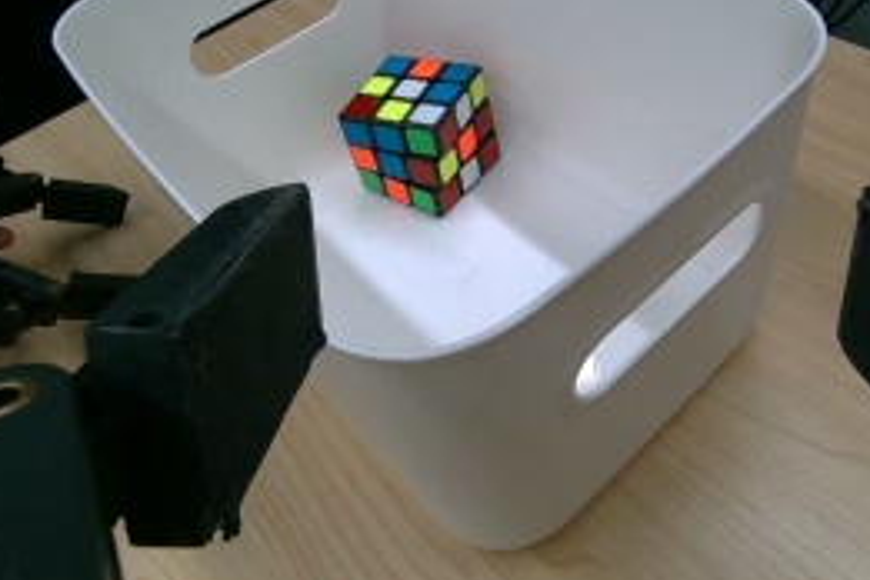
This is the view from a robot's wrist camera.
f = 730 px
Side to side, the width of the multicoloured plastic puzzle cube is about 7.6 cm.
